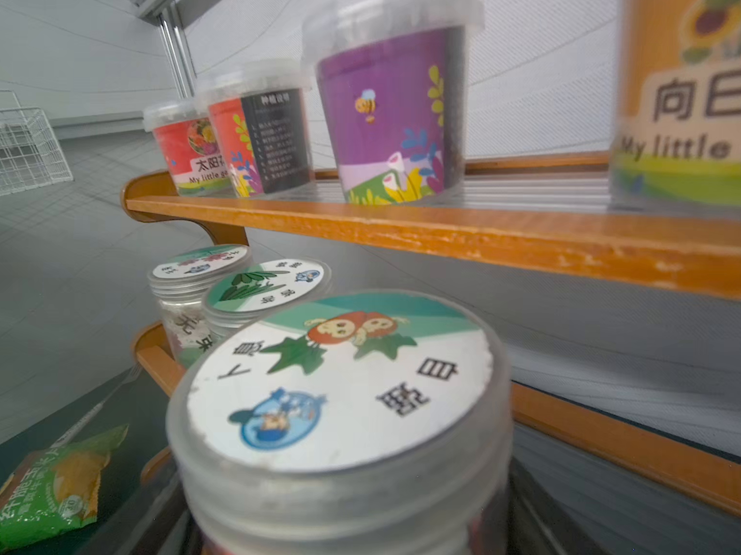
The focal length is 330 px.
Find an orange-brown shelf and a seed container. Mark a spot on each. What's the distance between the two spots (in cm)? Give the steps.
Orange-brown shelf: at (461, 235), depth ≈ 8.9 cm
Seed container: at (341, 385), depth ≈ 7.9 cm
Offset in the image plane ≈ 4.8 cm
Depth offset = 8.9 - 7.9 = 1.0 cm
Distance = √(offset in the image plane² + depth offset²) = √(4.8² + 1.0²) = 4.9 cm
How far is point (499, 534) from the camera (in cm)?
7.0
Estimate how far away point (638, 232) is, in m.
0.069
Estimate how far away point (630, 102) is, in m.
0.082
